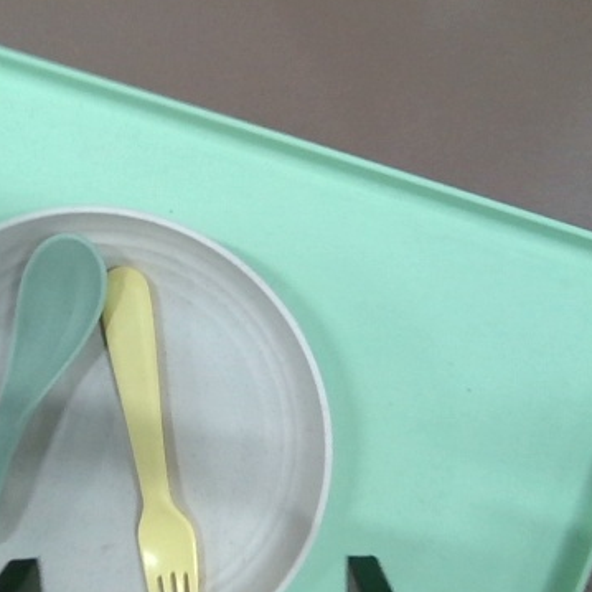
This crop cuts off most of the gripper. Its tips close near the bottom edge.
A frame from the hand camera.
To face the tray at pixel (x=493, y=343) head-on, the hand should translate 123 millimetres right and 48 millimetres up.
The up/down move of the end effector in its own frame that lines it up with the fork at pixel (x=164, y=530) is 34 millimetres down.
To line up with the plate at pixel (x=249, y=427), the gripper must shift right.
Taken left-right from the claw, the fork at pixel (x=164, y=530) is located 20 millimetres left.
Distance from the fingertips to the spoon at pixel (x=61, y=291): 146 millimetres.
